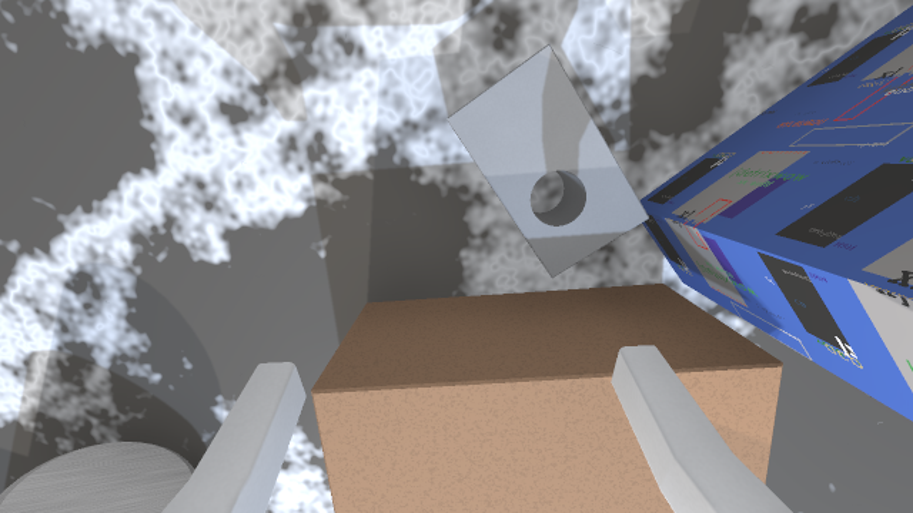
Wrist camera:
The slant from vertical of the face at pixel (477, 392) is 90 deg.
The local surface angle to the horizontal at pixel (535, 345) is 90 deg.
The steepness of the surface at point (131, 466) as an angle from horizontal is 90 deg.
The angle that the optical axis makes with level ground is 75 deg.
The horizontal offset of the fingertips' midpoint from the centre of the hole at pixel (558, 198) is 2 inches.
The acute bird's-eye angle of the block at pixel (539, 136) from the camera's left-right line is 55 deg.
